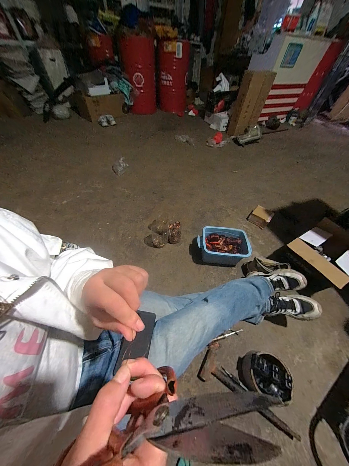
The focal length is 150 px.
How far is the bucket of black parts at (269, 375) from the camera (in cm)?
55.6
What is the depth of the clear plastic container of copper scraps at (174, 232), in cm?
100.5
